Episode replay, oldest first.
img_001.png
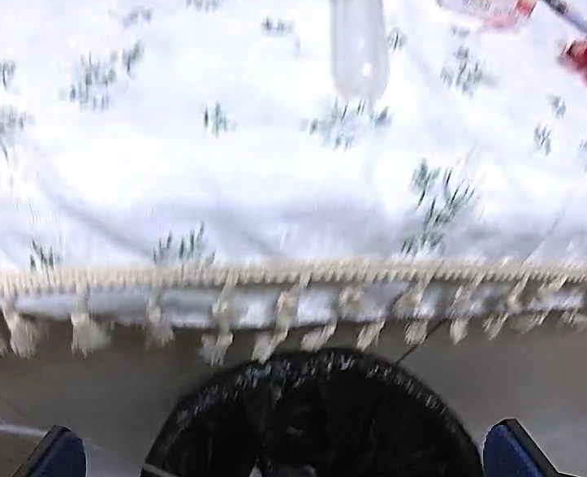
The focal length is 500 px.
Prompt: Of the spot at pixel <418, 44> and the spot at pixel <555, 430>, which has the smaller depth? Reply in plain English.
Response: The nearer one is the spot at pixel <418, 44>.

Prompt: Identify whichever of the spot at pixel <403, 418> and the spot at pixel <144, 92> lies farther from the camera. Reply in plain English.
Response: It would be the spot at pixel <403, 418>.

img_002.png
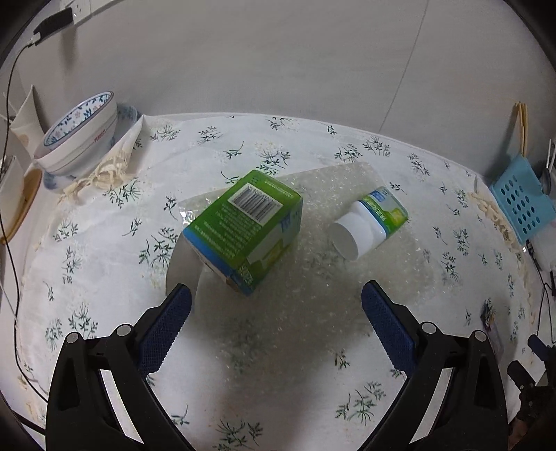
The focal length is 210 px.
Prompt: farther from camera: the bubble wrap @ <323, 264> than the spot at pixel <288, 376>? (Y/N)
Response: Y

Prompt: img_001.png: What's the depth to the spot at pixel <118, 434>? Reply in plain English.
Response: Approximately 52.0 cm.

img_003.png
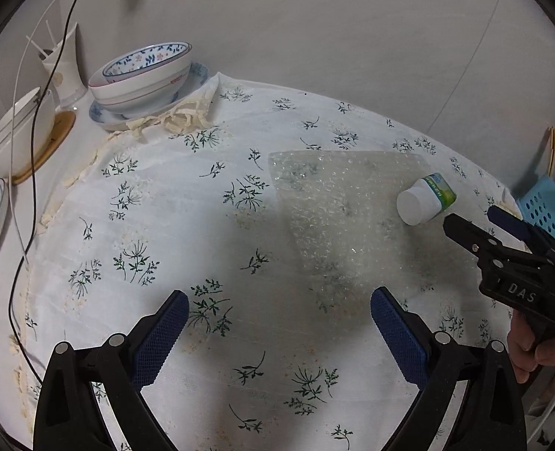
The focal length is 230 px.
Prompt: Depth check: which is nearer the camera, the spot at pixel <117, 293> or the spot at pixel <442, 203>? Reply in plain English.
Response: the spot at pixel <117, 293>

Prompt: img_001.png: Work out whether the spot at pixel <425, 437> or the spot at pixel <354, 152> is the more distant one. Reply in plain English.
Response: The spot at pixel <425, 437> is further away.

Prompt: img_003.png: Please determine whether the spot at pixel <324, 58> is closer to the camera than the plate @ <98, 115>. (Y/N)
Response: N

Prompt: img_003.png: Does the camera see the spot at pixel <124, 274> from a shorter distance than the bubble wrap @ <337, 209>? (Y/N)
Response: Y

